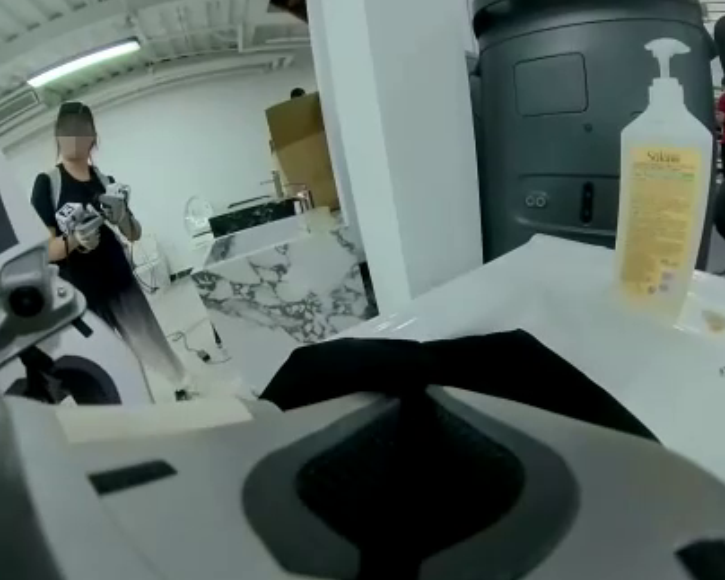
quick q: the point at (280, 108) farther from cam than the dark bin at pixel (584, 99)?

Yes.

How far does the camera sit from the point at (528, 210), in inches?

Around 21.4 in.

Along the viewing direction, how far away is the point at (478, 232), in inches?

Around 24.8 in.

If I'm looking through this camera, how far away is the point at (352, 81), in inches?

Around 18.8 in.

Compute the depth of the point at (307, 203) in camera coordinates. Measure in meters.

Around 0.961 m.

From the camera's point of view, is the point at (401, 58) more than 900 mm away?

No.

